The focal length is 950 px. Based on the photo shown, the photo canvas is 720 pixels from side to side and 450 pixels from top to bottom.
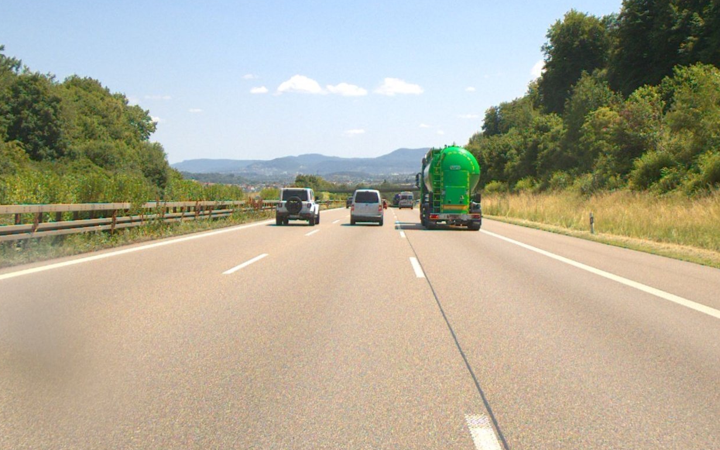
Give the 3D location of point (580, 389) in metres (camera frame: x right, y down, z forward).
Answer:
(1.73, 1.23, 7.42)

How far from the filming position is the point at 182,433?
5968mm

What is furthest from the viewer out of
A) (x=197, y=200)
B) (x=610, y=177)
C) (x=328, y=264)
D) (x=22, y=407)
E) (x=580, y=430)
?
(x=610, y=177)

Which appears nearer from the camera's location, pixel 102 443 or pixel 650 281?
pixel 102 443

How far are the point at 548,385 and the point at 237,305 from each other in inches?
240

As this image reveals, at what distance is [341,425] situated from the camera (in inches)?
244

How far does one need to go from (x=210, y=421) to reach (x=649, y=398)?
10.8ft

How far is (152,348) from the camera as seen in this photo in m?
9.22

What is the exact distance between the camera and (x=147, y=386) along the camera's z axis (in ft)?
24.1

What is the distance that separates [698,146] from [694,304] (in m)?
38.4

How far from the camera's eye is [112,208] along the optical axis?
1136 inches

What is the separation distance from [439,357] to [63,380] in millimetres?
3312

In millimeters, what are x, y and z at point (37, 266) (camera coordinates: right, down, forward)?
(-6291, 765, 18660)

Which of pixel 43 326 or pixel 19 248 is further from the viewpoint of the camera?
pixel 19 248

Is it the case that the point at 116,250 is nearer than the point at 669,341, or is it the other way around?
the point at 669,341

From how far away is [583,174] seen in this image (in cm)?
6989

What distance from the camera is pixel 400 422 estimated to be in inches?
248

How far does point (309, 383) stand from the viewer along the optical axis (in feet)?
25.1

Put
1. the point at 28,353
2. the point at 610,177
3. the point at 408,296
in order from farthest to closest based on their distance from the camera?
the point at 610,177, the point at 408,296, the point at 28,353

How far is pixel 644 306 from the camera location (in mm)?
12927

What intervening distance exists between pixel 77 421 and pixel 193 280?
32.5 ft

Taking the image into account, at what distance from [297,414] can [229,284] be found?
30.4ft

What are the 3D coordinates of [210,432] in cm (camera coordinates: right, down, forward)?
(-94, 124, 602)
